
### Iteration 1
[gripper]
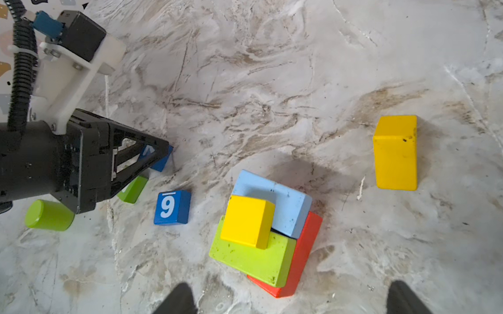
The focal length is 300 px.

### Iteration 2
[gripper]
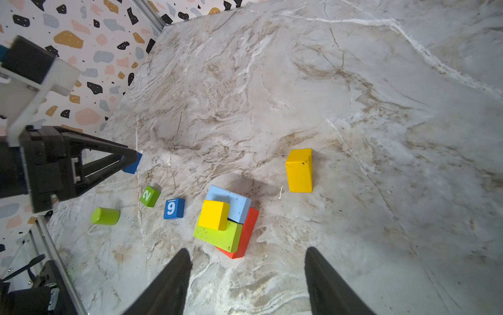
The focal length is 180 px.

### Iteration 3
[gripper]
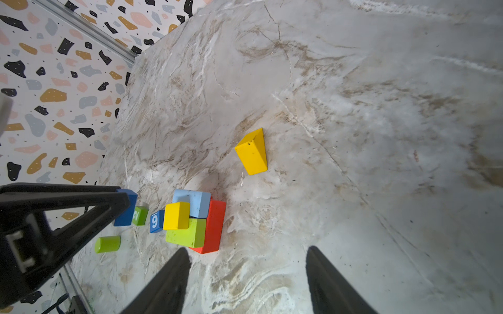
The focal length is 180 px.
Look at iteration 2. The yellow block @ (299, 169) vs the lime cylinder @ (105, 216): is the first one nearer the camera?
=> Yes
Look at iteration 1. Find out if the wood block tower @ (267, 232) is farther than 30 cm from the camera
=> No
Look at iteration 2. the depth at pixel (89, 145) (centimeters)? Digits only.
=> 19.8
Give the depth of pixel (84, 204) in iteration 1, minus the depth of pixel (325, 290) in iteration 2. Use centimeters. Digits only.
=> 19.1
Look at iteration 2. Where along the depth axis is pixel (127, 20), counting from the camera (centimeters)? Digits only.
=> 61.3
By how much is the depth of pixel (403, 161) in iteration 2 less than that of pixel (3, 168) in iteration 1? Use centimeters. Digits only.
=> 4.1
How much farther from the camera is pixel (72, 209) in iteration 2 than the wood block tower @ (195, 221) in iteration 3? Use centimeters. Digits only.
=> 26.1
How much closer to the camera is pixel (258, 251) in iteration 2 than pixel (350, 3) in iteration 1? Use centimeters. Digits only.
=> 6.3
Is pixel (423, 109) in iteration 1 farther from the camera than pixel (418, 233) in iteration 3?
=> Yes
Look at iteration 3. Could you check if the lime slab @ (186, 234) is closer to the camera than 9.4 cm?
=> No
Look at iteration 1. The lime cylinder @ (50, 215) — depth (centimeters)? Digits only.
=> 38.6
